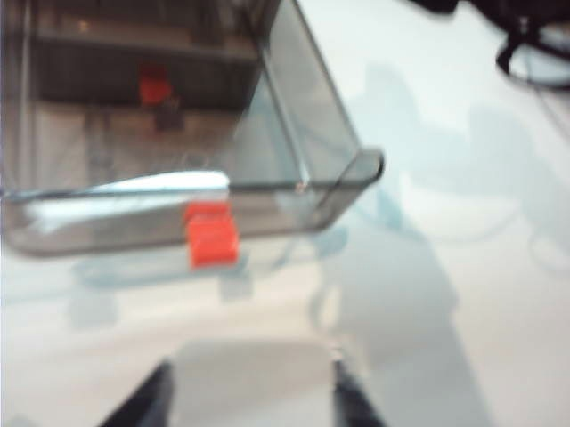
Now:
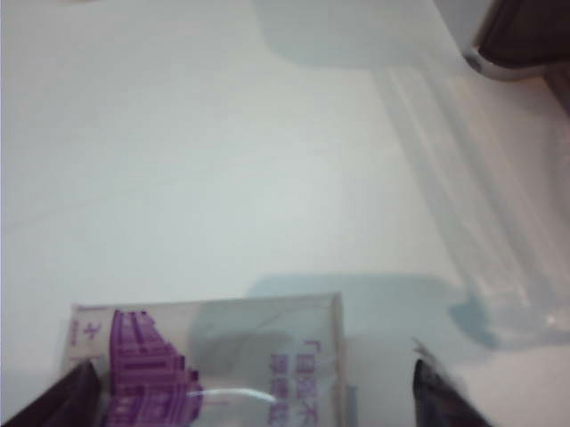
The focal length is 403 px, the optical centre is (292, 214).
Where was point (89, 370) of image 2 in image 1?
on the gripper
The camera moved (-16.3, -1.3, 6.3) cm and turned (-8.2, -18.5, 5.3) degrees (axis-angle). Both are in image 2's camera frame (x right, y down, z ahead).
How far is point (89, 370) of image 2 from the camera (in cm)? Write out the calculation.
Match in image 1: it moves with the camera, so can't triangulate
Estimated depth: about 9.1 cm
